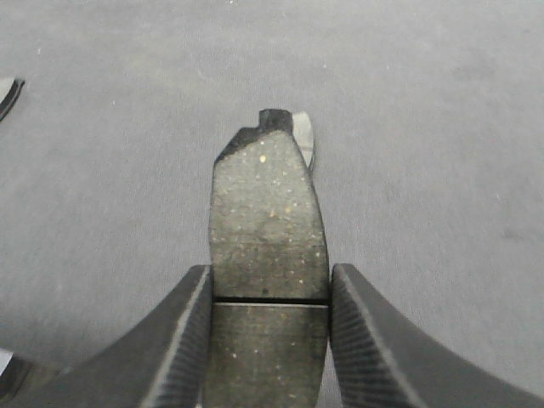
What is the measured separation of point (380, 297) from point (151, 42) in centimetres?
49.9

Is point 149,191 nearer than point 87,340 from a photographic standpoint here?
No

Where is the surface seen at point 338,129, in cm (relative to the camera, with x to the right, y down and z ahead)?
(6.7, -6.1, 42.4)

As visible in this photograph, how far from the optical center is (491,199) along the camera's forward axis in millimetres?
369

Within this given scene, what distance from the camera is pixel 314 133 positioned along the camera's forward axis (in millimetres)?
421

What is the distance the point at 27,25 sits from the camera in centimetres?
55.2

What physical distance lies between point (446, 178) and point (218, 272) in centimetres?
32.1

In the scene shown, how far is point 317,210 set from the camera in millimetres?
120

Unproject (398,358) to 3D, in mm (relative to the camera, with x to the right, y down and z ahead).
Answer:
(22, 30, 75)

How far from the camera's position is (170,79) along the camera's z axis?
0.478 m

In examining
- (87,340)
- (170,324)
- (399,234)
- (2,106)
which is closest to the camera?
(170,324)

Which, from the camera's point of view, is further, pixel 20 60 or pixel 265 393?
pixel 20 60

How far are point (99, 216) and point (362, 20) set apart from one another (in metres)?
0.395

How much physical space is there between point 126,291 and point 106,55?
0.310 m

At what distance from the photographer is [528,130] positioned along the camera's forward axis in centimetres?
41.7

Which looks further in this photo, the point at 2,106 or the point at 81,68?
the point at 81,68

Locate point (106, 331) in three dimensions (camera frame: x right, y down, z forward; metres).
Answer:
(-0.123, 0.105, 0.314)

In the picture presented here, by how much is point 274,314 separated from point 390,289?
231 mm

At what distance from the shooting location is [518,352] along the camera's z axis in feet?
0.967

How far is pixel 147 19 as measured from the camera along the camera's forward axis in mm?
552

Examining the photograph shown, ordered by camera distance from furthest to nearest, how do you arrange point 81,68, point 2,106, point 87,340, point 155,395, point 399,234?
point 81,68, point 2,106, point 399,234, point 87,340, point 155,395

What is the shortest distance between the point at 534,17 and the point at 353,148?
0.333m

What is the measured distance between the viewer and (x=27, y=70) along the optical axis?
0.494m
